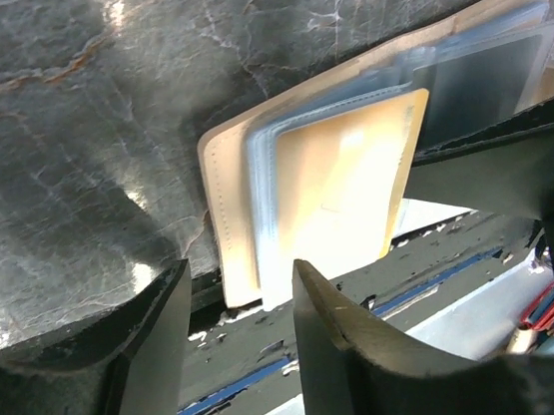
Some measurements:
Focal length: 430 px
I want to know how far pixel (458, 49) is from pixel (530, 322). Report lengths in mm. 573 mm
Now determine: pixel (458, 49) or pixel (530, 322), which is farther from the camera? pixel (530, 322)
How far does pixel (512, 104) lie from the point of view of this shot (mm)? 197 mm
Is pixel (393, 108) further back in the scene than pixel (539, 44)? no
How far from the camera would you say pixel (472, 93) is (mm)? 178 mm
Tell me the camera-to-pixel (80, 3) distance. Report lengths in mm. 86 mm
